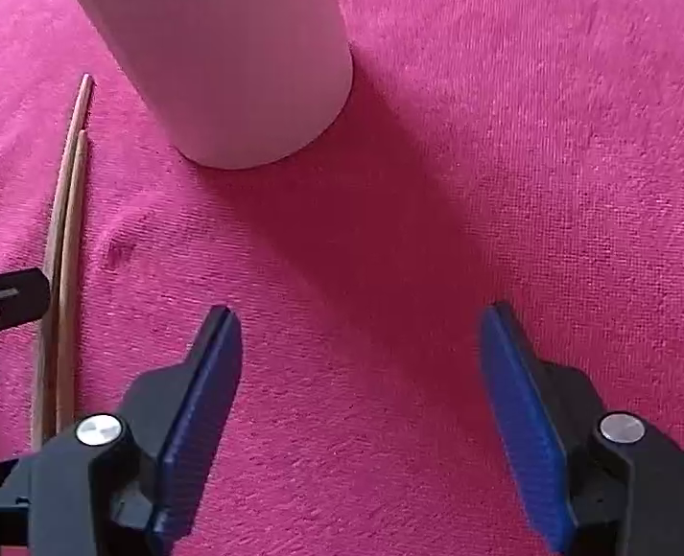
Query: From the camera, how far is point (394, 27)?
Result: 221 millimeters.
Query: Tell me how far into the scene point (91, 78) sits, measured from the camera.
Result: 239 millimeters.
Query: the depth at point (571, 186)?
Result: 183 millimeters.
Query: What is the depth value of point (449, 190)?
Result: 190 millimeters.
